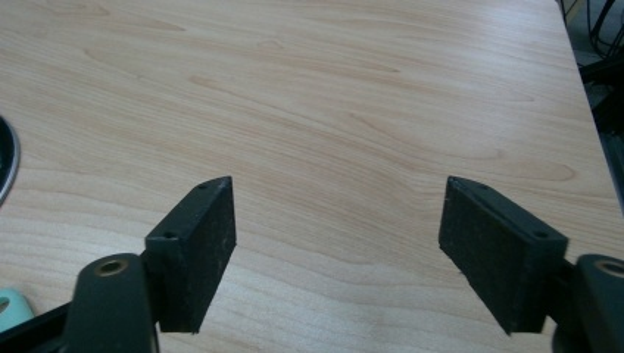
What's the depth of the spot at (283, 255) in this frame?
Around 155 mm.
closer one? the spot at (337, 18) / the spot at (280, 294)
The spot at (280, 294).
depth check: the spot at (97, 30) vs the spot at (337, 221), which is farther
The spot at (97, 30).
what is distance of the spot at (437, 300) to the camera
Around 146 mm.
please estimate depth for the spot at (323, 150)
Around 193 mm.
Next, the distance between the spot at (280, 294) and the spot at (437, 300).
Around 72 mm.
